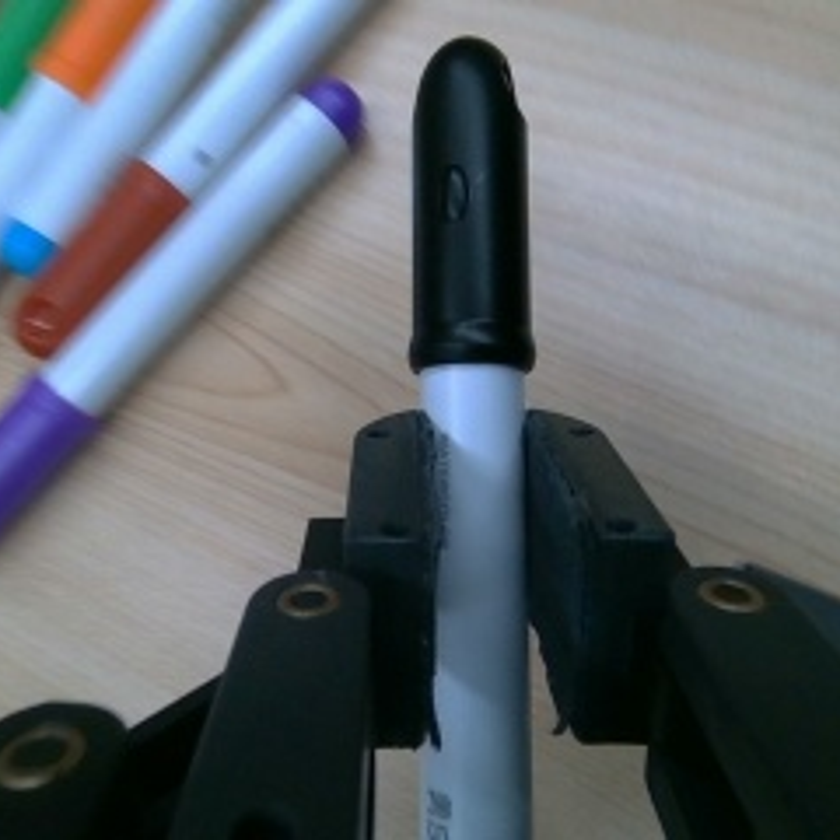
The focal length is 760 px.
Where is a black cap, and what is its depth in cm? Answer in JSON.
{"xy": [474, 264], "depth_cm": 10.0}
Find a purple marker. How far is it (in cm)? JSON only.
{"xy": [141, 334], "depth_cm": 15.9}
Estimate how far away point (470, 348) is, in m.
0.100
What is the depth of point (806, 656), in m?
0.063
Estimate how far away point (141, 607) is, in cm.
16.2
